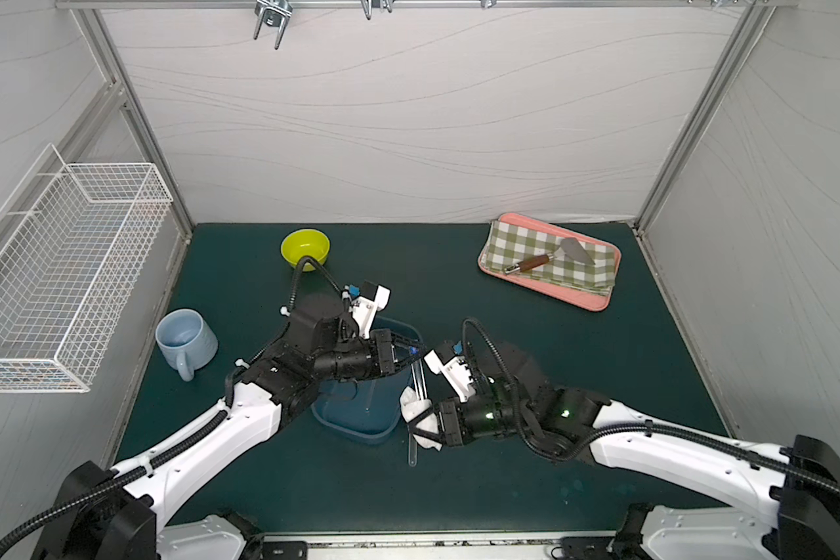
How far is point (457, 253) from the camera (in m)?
1.167
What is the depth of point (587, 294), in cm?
110.2
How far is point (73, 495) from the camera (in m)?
0.420
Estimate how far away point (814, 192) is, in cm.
76.8
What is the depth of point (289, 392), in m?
0.583
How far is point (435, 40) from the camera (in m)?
0.909
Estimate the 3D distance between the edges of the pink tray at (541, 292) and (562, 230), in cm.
18.5
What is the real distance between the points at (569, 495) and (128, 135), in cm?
111.3
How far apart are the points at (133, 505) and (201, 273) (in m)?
0.789
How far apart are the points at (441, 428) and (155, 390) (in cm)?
60.3
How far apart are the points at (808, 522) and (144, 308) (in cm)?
115.6
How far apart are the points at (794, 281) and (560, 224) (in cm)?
53.1
